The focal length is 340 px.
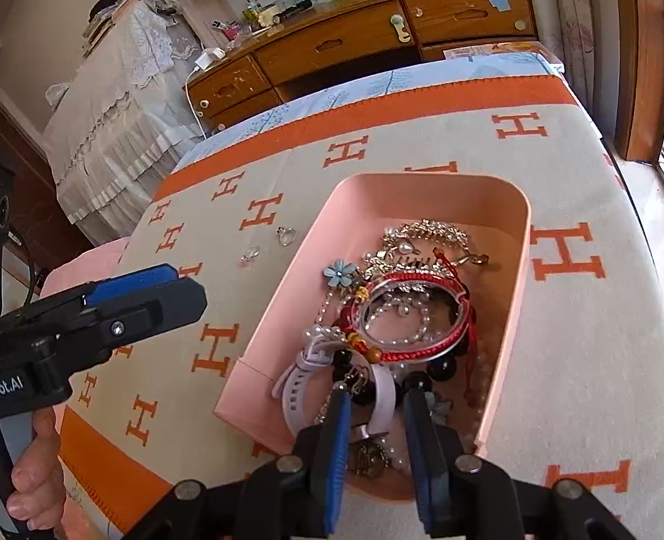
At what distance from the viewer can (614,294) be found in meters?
0.142

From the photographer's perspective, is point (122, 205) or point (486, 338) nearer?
point (486, 338)

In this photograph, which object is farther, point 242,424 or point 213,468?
point 213,468

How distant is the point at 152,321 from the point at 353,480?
114mm

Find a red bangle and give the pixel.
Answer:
(413, 311)

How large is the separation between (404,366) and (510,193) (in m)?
0.113

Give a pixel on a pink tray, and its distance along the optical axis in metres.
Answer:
(430, 187), 0.205 metres

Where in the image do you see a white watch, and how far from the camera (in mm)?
[300,389], 185 mm

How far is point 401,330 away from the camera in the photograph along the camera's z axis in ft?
0.627

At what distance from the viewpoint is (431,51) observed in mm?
784

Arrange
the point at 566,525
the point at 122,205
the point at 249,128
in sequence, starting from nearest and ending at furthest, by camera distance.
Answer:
1. the point at 566,525
2. the point at 249,128
3. the point at 122,205

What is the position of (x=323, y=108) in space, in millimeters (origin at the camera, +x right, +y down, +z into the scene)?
(-18, -231, 445)

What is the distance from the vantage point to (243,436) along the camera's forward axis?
0.202m

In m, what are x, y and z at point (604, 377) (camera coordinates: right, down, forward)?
(0.137, 0.051, 0.123)

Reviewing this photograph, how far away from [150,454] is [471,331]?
0.278 m

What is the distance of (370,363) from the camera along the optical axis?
5.71 inches

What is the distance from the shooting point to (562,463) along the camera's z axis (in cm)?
11.2

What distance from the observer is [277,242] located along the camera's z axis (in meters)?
0.300

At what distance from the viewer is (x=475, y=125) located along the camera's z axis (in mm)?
278

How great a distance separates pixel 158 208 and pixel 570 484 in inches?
24.17
